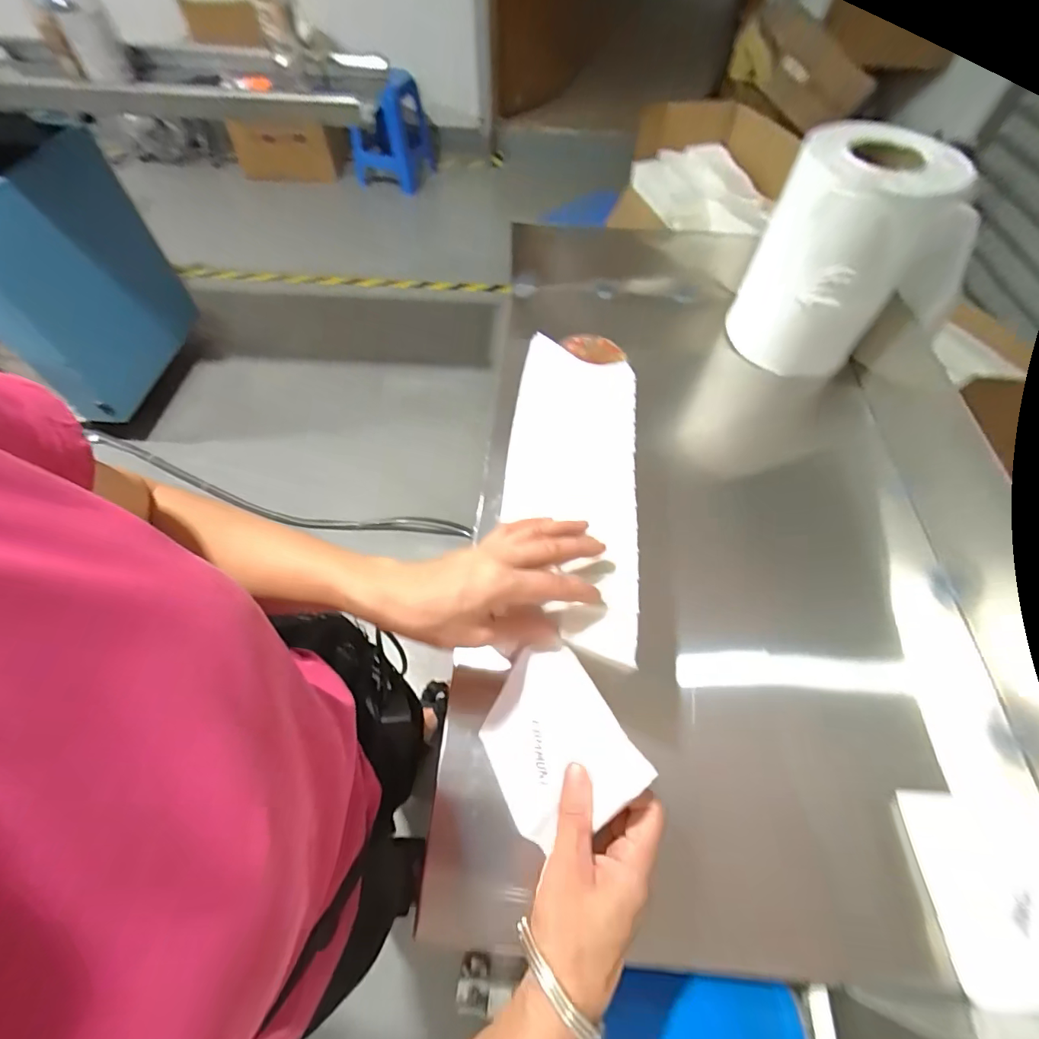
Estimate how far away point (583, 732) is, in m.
0.33
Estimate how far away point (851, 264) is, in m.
0.53
